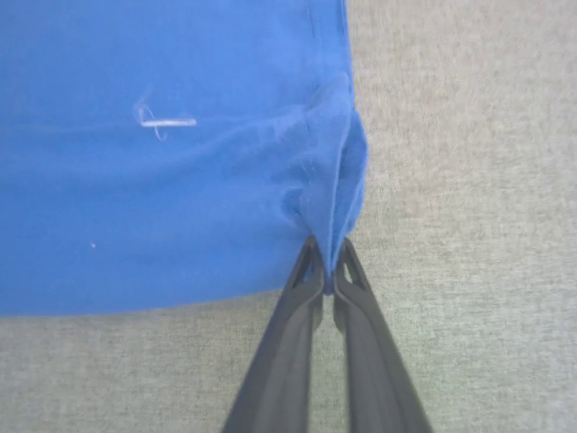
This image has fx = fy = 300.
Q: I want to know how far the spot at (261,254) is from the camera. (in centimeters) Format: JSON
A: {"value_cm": 12.2}
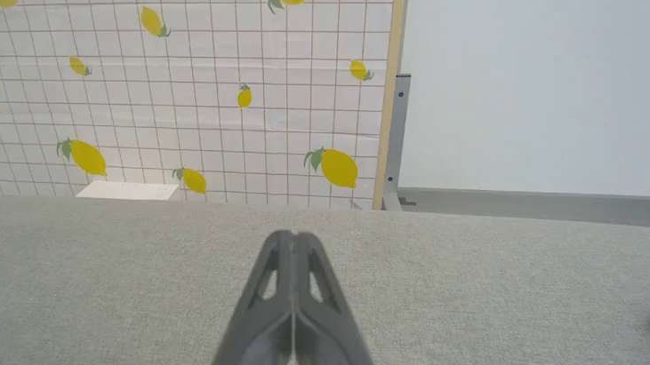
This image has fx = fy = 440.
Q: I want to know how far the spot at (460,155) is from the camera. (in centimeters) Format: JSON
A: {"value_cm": 104.9}
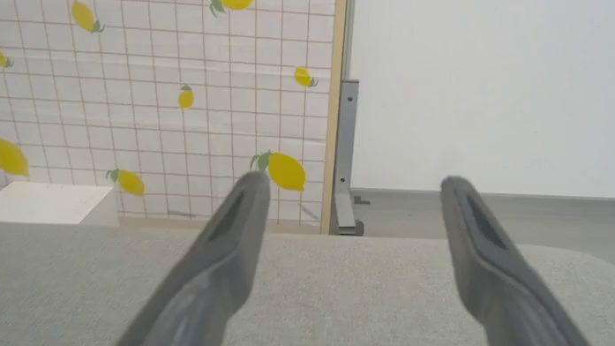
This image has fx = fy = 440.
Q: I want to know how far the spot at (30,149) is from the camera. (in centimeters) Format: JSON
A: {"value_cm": 86.9}
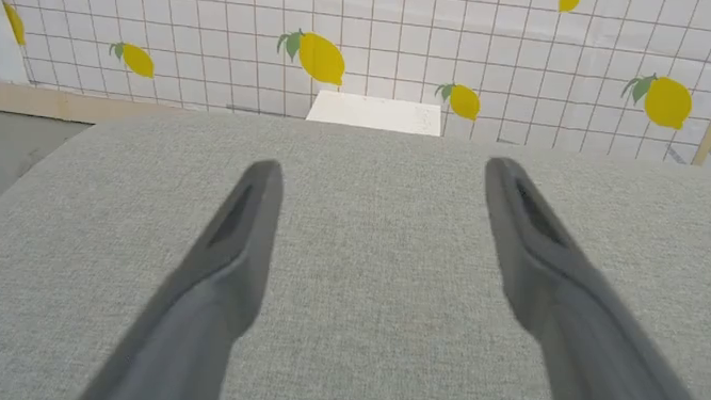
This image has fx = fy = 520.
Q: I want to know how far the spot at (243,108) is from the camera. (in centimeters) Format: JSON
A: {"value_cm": 90.3}
